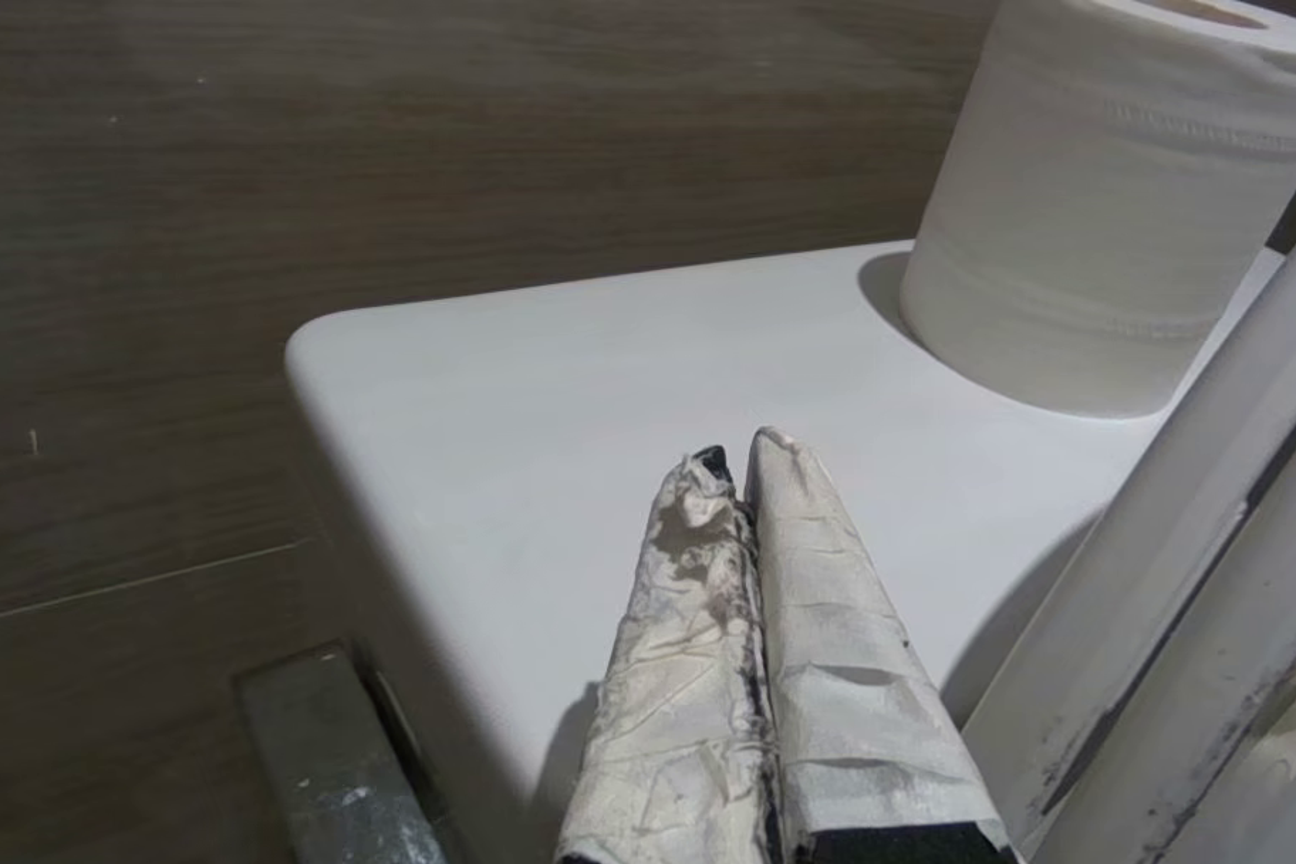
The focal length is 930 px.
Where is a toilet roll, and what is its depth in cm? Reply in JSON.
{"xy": [1151, 111], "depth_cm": 23.5}
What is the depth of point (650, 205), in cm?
40.8
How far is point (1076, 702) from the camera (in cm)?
13.7
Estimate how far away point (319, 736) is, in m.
0.21
